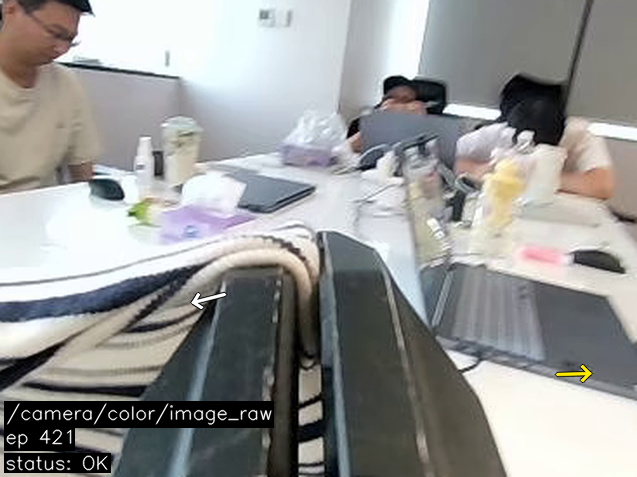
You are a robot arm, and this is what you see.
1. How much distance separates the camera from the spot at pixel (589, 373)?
50.8 cm
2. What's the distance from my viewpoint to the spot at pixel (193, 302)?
8.9 cm
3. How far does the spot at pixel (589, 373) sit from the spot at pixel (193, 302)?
51.7 cm
